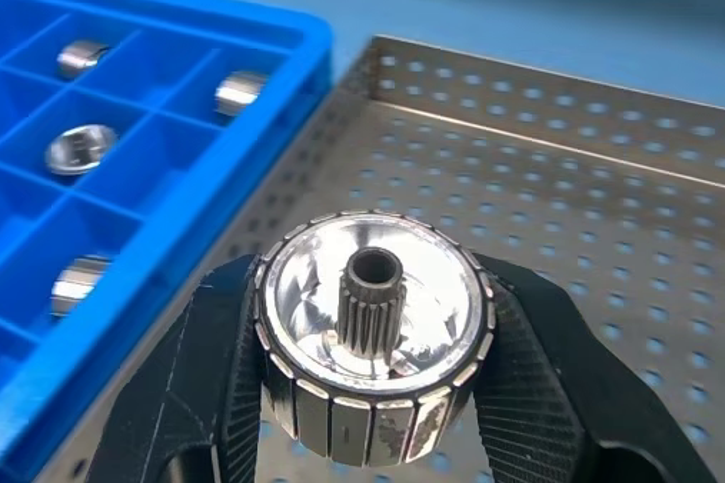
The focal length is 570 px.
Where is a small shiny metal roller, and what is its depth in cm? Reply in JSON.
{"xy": [371, 339], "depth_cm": 7.7}
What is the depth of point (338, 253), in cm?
8.8
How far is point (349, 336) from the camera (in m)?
0.08
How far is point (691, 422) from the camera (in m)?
0.20
